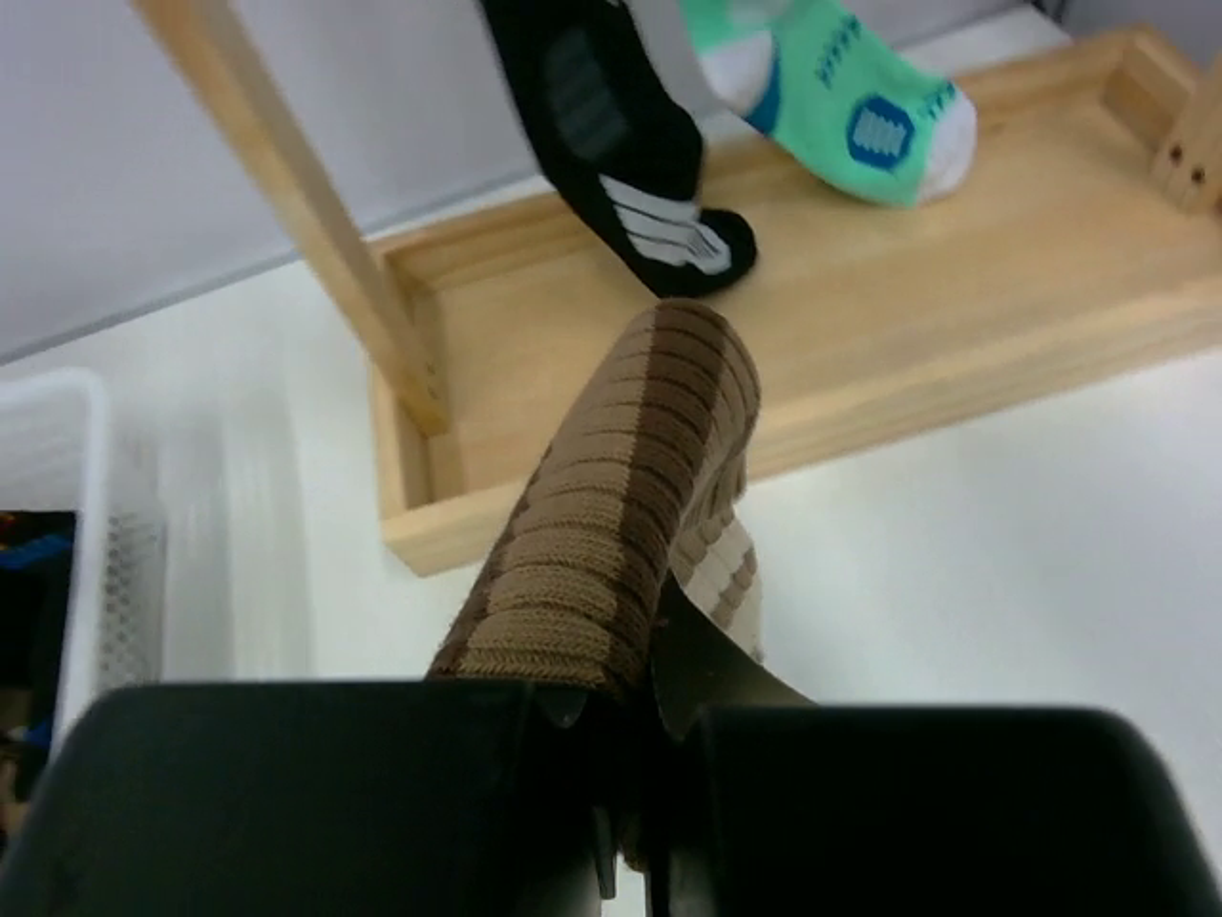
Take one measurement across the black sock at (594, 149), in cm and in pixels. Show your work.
Physical span: about 7.8 cm
Edge pixels: (544, 177), (678, 104)
Span in pixels = sqrt((678 - 544)^2 + (177 - 104)^2) = 153 px
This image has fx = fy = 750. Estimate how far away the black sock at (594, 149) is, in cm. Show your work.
Depth = focal length * physical span / span in pixels = 750 * 7.8 / 153 = 38.2 cm
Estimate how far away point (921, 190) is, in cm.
50.6
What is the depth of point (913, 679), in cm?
36.7
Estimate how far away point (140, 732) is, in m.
0.033
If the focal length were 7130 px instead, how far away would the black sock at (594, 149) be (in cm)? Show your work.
Depth = focal length * physical span / span in pixels = 7130 * 7.8 / 153 = 363.5 cm
